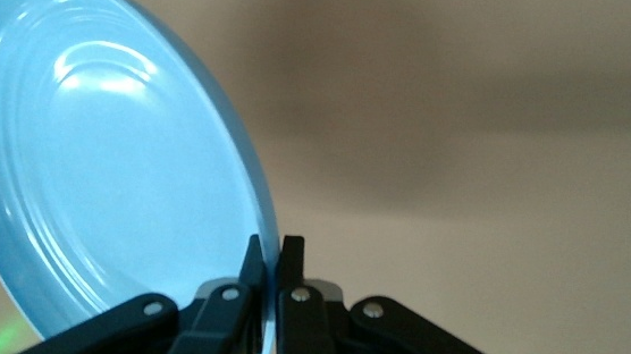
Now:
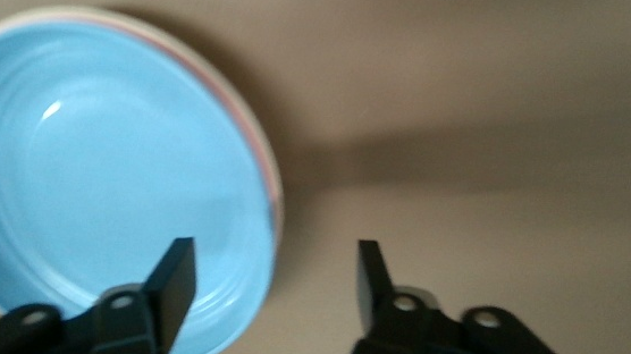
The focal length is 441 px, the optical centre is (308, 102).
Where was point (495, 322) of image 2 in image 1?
on the gripper
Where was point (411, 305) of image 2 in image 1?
on the gripper
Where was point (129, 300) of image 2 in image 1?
on the gripper
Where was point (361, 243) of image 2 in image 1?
on the gripper
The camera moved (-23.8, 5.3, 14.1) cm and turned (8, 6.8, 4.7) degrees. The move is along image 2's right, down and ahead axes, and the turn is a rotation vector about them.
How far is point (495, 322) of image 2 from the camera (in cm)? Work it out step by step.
Match in image 1: it moves with the camera, so can't triangulate
Estimated depth: about 10.2 cm
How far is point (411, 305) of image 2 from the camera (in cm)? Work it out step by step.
Match in image 1: it moves with the camera, so can't triangulate
Estimated depth: about 11.2 cm
